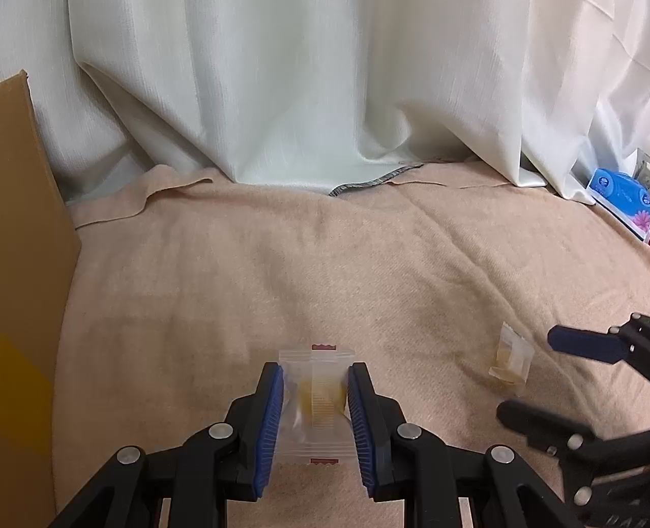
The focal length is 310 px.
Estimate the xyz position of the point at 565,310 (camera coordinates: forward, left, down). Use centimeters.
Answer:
(20.5, -20.3, 3.4)

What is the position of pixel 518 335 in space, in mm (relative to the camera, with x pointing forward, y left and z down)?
(170, -125, 44)

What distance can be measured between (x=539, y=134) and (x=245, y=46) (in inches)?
14.05

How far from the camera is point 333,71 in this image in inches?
10.08

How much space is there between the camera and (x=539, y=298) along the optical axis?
21.0 cm

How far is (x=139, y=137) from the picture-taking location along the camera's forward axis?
0.739 ft

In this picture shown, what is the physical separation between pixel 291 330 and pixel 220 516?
0.427 feet

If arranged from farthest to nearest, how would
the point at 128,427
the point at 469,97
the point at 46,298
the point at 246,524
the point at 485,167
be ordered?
the point at 485,167, the point at 469,97, the point at 46,298, the point at 128,427, the point at 246,524

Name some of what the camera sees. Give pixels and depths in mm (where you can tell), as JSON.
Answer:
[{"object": "blue tissue pack", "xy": [620, 193]}, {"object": "beige blanket", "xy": [259, 279], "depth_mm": 202}]

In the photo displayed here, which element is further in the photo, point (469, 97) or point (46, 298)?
point (469, 97)

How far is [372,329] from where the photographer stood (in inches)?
7.19

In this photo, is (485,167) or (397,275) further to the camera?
(485,167)

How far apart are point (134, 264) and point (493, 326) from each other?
0.859ft

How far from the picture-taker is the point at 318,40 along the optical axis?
0.227 meters

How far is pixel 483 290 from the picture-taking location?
0.693 ft

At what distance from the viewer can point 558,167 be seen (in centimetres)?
33.0

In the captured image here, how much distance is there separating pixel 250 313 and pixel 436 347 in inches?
4.51

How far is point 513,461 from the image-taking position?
0.192 feet
